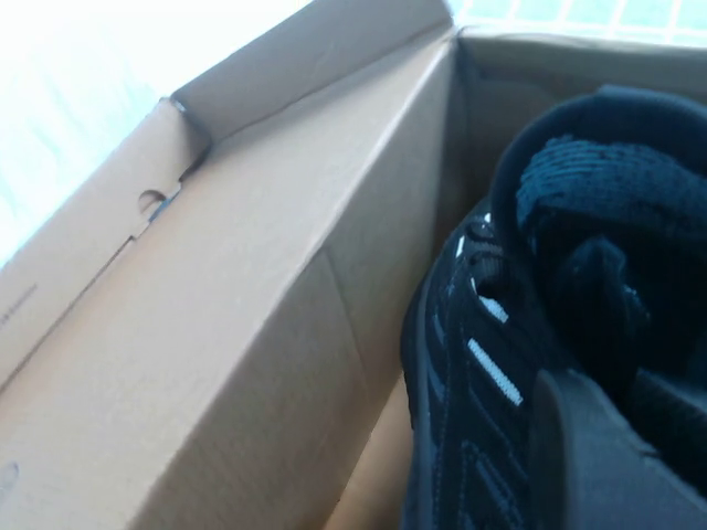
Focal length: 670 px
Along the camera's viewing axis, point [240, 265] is 9.8 inches out.
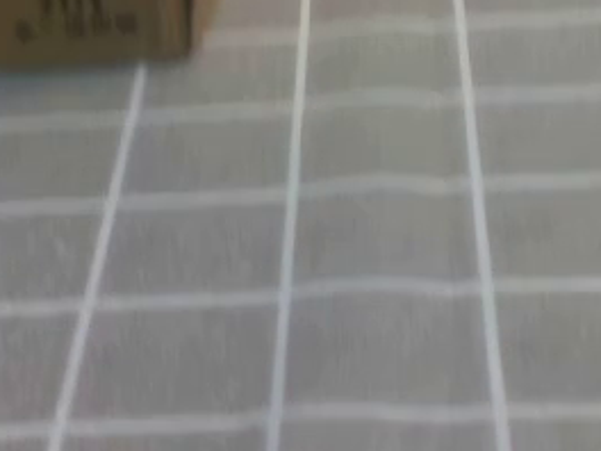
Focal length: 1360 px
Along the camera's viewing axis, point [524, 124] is 14.7 inches out.
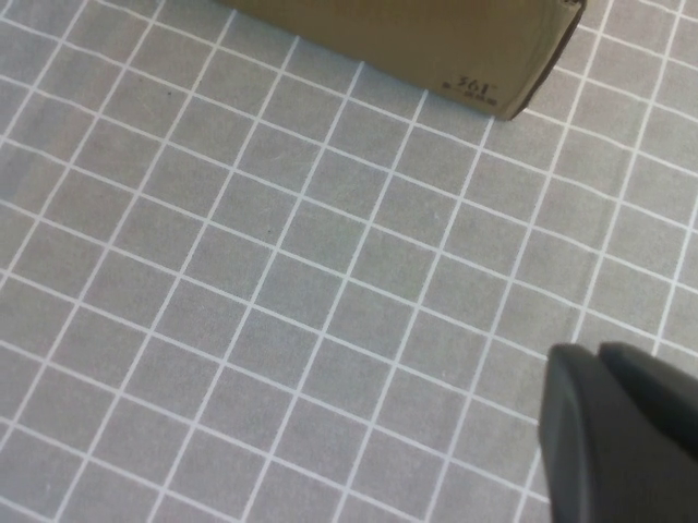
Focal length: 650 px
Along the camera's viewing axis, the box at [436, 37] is 15.6 inches out.
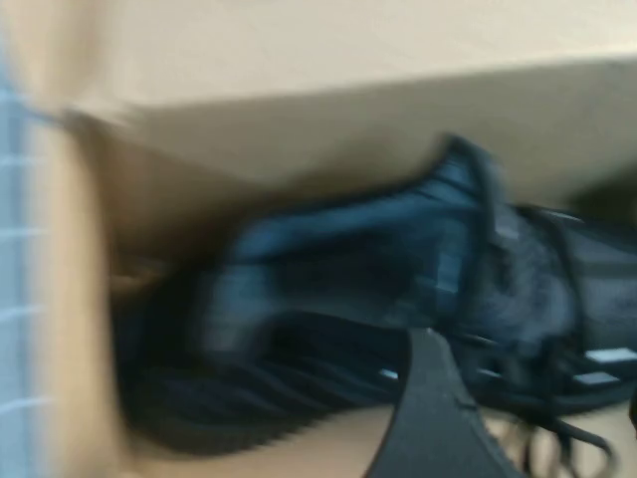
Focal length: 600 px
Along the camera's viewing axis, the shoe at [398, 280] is 8.5 inches out.
